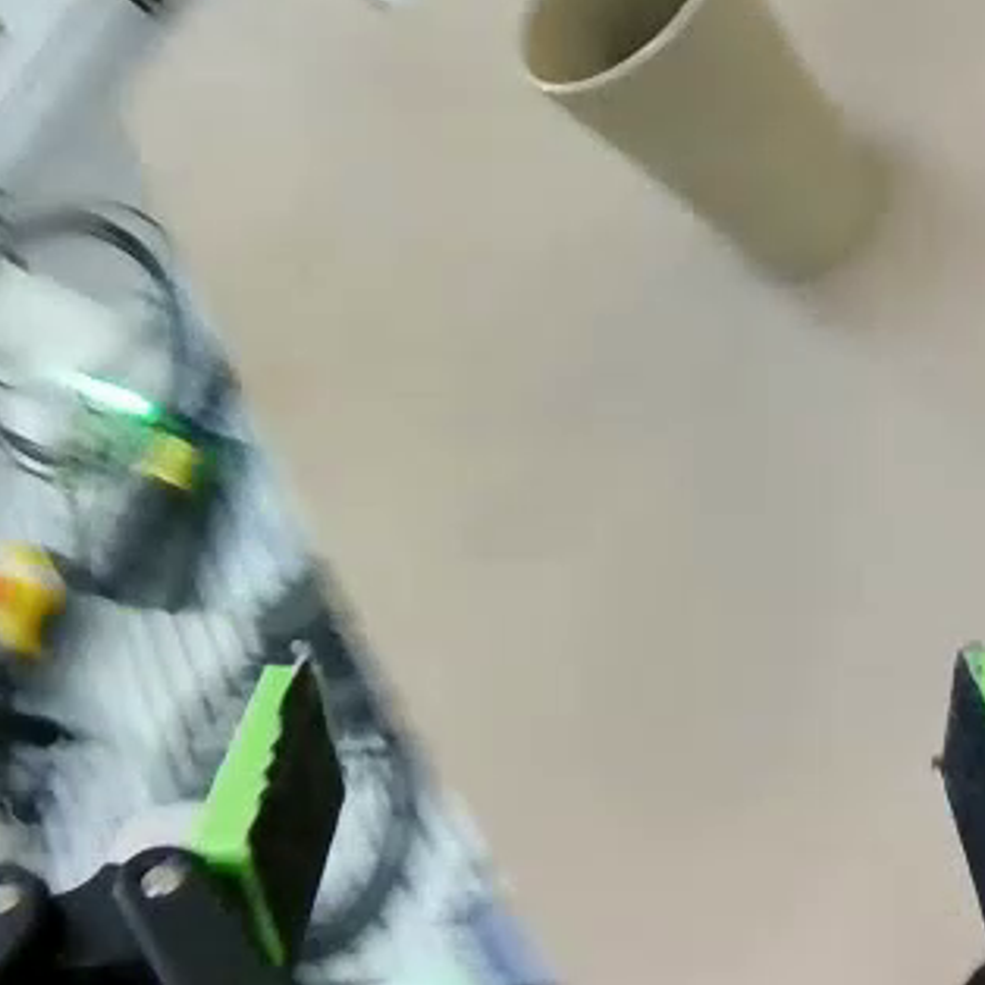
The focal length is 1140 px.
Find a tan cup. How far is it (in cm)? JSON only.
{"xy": [691, 79], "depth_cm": 37.1}
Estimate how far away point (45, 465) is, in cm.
86.0
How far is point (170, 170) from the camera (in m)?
0.914
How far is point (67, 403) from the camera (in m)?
0.938
